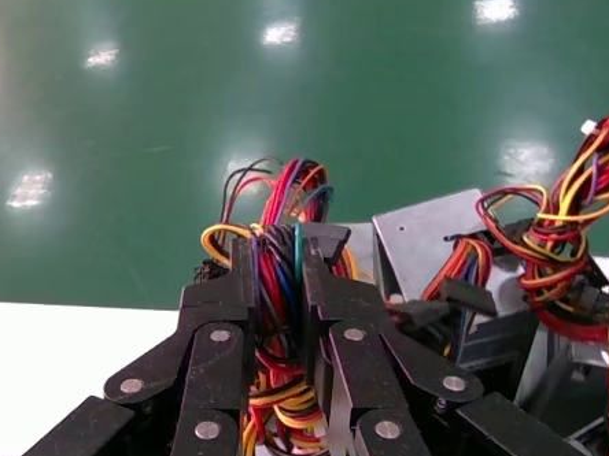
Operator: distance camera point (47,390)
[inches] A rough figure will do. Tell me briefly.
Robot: The camera is 18 inches from point (47,390).
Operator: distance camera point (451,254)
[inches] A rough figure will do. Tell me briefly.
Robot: The camera is 13 inches from point (451,254).
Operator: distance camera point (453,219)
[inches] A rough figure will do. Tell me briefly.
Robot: The camera is 14 inches from point (453,219).
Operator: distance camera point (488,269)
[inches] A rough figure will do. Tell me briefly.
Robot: The camera is 12 inches from point (488,269).
